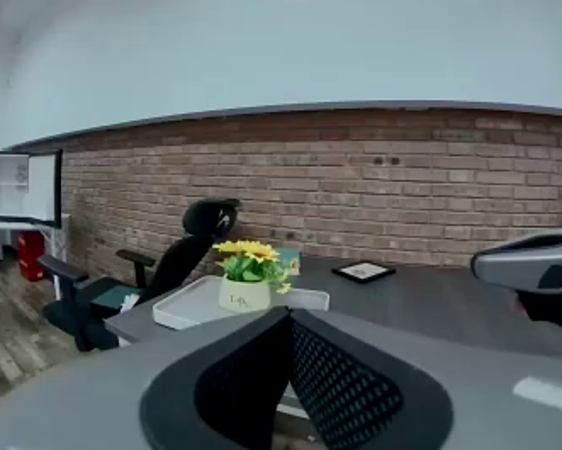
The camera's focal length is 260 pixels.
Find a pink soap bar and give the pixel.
I don't see a pink soap bar.
The spot at (372, 281): less than 500 mm from camera? Write 1 for yes and 0 for no.
0
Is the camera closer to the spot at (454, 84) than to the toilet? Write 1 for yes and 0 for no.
I can't spot any toilet.
Can you tell how far the spot at (484, 214) is from the camera?
905 mm
Could you estimate how far the potted flower is from the camera?
592 mm
